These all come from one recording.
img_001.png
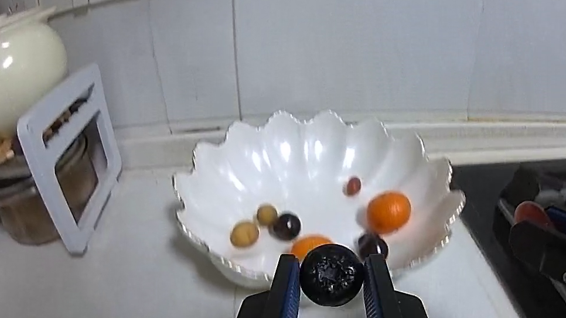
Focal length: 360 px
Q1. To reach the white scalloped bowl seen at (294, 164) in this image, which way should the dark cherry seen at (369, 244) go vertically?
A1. Up.

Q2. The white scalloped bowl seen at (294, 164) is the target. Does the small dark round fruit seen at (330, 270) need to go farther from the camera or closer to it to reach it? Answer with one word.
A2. Farther.

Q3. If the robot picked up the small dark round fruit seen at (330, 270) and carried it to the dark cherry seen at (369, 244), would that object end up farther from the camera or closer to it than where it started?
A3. Farther.

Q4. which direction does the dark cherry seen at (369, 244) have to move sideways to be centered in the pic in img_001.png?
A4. Left.

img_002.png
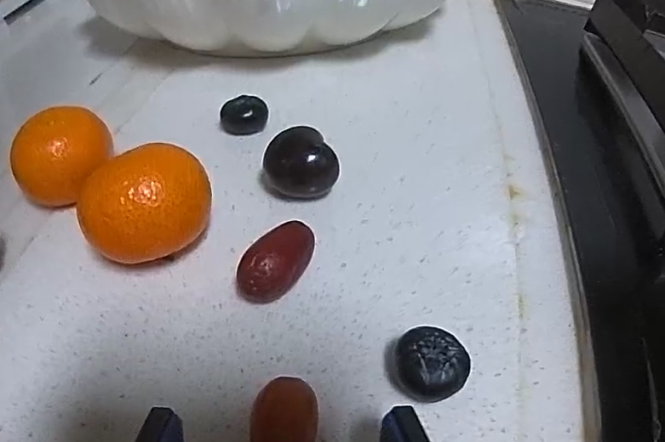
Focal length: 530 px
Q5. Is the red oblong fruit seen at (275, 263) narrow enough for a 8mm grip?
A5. No.

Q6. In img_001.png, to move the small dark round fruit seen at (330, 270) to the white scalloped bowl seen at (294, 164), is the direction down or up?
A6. Up.

